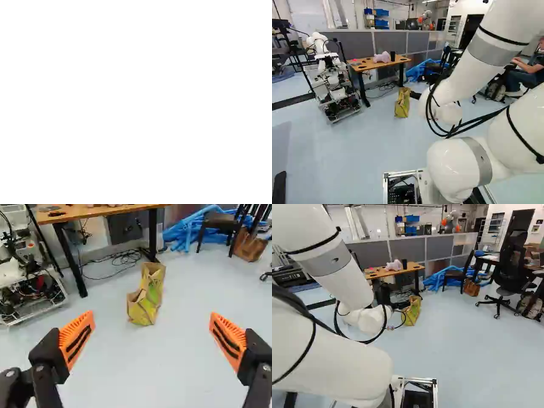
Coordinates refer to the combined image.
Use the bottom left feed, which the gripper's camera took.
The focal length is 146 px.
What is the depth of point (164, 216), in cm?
205.0
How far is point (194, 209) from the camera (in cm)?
230.8
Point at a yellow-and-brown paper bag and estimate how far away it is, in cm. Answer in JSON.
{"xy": [147, 296], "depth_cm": 107.7}
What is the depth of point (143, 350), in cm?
98.7
